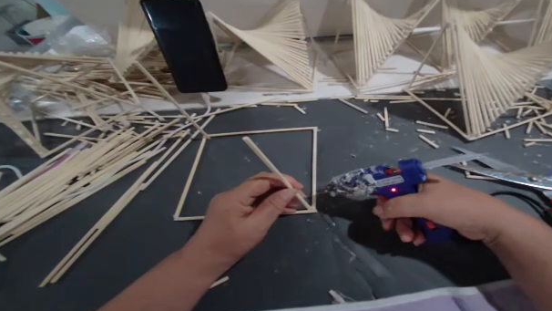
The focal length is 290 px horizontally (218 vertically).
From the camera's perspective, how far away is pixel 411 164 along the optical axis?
0.792 feet

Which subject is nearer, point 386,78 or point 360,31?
point 360,31

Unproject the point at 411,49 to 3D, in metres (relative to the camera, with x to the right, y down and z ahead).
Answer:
(0.260, -0.270, 0.503)

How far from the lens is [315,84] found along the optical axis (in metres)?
0.485

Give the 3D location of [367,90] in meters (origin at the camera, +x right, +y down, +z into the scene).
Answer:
(0.152, -0.143, 0.451)

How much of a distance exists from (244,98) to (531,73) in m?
0.407

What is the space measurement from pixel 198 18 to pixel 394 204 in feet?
1.301

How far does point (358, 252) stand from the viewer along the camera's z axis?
0.955ft

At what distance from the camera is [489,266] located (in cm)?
26.1

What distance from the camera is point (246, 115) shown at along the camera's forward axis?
1.538 feet

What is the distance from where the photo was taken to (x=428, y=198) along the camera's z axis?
226mm

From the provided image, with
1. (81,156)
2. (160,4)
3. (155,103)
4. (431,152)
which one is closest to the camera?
(431,152)

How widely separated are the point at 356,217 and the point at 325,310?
11.6 cm

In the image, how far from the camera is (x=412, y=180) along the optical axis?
0.244 m

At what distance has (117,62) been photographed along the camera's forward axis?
505mm

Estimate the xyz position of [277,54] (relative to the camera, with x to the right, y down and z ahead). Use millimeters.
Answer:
(5, -206, 444)

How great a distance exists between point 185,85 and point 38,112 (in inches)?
10.10

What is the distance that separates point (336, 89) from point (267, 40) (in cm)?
14.4

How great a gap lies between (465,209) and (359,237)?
0.125m

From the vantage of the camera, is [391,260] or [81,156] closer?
[391,260]

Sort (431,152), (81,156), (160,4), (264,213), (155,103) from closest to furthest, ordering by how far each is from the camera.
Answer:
1. (264,213)
2. (431,152)
3. (160,4)
4. (81,156)
5. (155,103)

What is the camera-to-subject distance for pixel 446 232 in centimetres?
24.3

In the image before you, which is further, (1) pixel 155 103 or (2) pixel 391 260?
(1) pixel 155 103
